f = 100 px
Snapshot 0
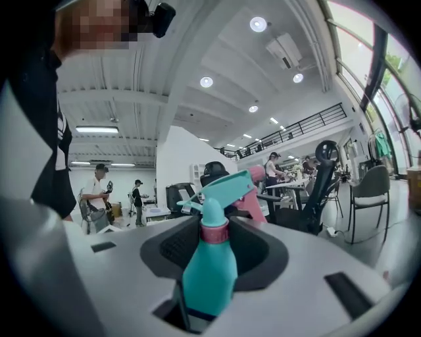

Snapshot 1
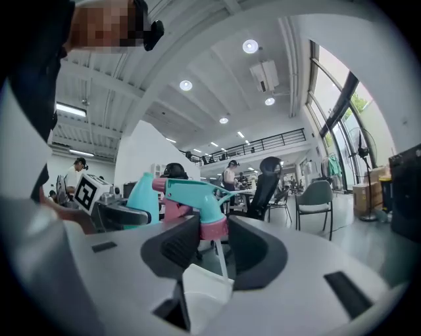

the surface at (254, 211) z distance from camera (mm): 840
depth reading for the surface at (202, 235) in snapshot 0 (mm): 94
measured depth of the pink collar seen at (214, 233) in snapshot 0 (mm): 80
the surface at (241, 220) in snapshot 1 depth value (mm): 91
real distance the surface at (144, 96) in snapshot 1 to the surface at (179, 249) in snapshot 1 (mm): 2072
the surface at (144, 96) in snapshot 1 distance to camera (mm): 1253
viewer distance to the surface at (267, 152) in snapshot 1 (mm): 5052
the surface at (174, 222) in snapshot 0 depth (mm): 81
